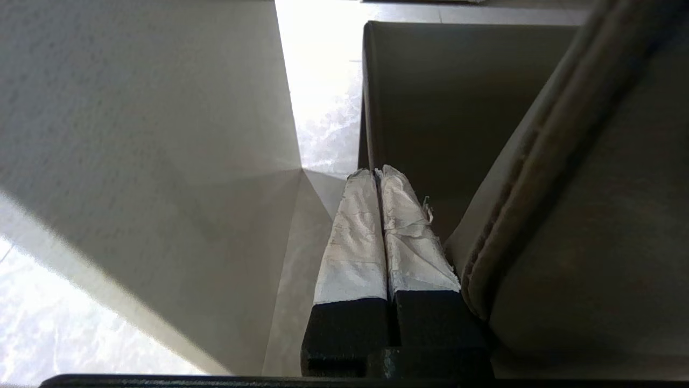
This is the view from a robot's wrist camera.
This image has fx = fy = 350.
lens-to-surface at 26,295 distance:
80 centimetres.
the surface at 50,312 depth value:
77 centimetres.
d(the surface at 26,295, the surface at 50,312):
8 centimetres.
direct distance the surface at 110,328–the surface at 70,349:
8 centimetres.
the surface at 303,228 depth estimate:
92 centimetres.
